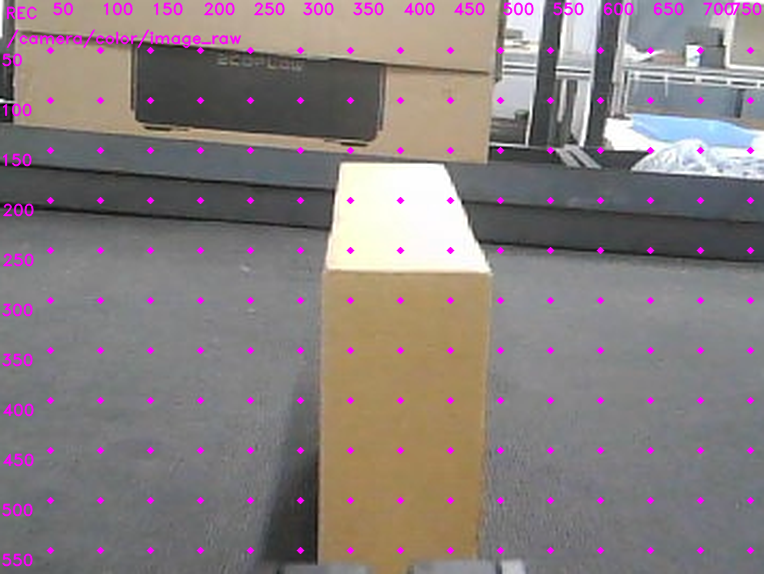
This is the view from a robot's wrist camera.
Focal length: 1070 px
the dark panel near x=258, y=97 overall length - 9.4 inches
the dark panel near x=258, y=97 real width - 2.8 inches
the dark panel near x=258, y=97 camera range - 40.3 inches
